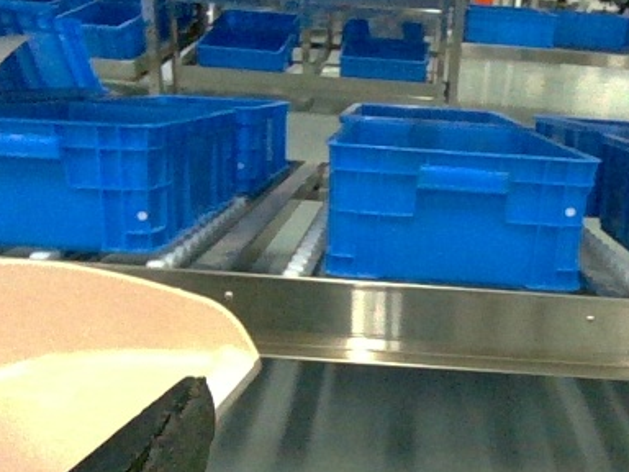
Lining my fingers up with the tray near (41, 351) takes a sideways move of 19.9 centimeters to the left.
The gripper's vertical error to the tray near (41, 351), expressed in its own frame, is 14.3 centimeters down.
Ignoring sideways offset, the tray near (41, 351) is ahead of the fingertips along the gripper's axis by 19.6 centimeters.
